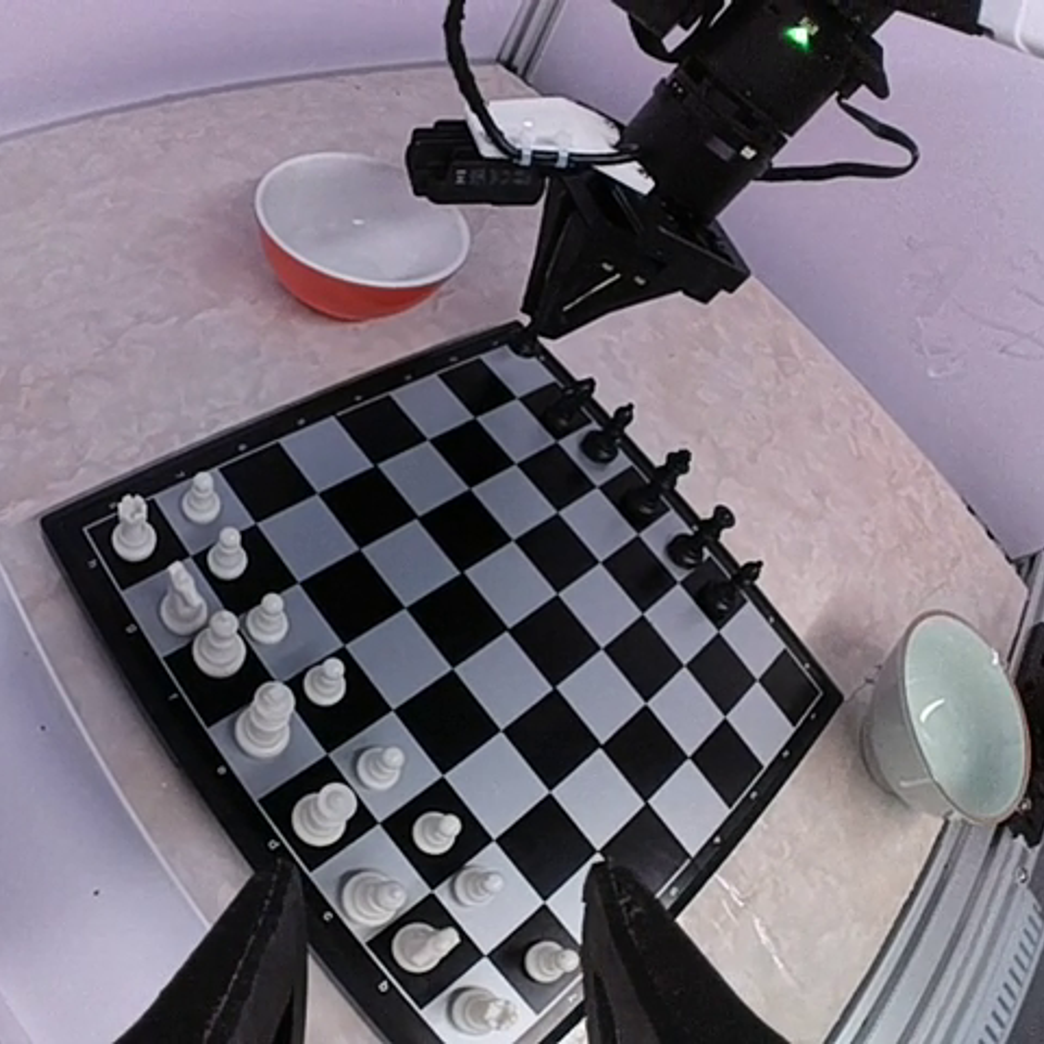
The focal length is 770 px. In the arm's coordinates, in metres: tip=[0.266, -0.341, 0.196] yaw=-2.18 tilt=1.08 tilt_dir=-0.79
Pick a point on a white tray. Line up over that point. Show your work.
White tray: at (7, 908)
Spot straight below the gripper: (278, 949)
Offset right in the image ≈ -0.098 m
Offset up in the image ≈ 0.002 m
Image right, in the arm's axes = (cos(yaw), sin(yaw)) = (cos(-2.18), sin(-2.18)) = (-0.572, -0.820)
Image up, in the arm's axes = (-sin(yaw), cos(yaw)) = (0.820, -0.572)
Move = offset right * image right + offset up * image up = -0.098 * (-0.572, -0.820) + 0.002 * (0.820, -0.572) = (0.058, 0.079) m
Goal = tip + move = (0.266, -0.341) + (0.058, 0.079) = (0.324, -0.262) m
Distance to move = sqrt(0.058^2 + 0.079^2) = 0.098 m
Lined up before moving (within 0.02 m)? 0.098 >= 0.02, so no
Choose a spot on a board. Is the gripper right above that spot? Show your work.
Board: at (520, 636)
Spot straight below the gripper: (278, 949)
Offset right in the image ≈ 0.094 m
Offset up in the image ≈ 0.130 m
Image right, in the arm's axes = (cos(yaw), sin(yaw)) = (cos(-2.18), sin(-2.18)) = (-0.572, -0.820)
Image up, in the arm's axes = (-sin(yaw), cos(yaw)) = (0.820, -0.572)
Move = offset right * image right + offset up * image up = 0.094 * (-0.572, -0.820) + 0.130 * (0.820, -0.572) = (0.053, -0.151) m
Goal = tip + move = (0.266, -0.341) + (0.053, -0.151) = (0.319, -0.492) m
Distance to move = sqrt(0.053^2 + (-0.151)^2) = 0.160 m
Lined up (within 0.02 m)? 0.160 >= 0.02, so no
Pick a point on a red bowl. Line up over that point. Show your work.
Red bowl: at (359, 249)
Spot straight below the gripper: (278, 949)
Offset right in the image ≈ 0.012 m
Offset up in the image ≈ 0.361 m
Image right, in the arm's axes = (cos(yaw), sin(yaw)) = (cos(-2.18), sin(-2.18)) = (-0.572, -0.820)
Image up, in the arm's axes = (-sin(yaw), cos(yaw)) = (0.820, -0.572)
Move = offset right * image right + offset up * image up = 0.012 * (-0.572, -0.820) + 0.361 * (0.820, -0.572) = (0.289, -0.216) m
Goal = tip + move = (0.266, -0.341) + (0.289, -0.216) = (0.555, -0.557) m
Distance to move = sqrt(0.289^2 + (-0.216)^2) = 0.361 m
Lined up before moving (within 0.02 m)? 0.361 >= 0.02, so no
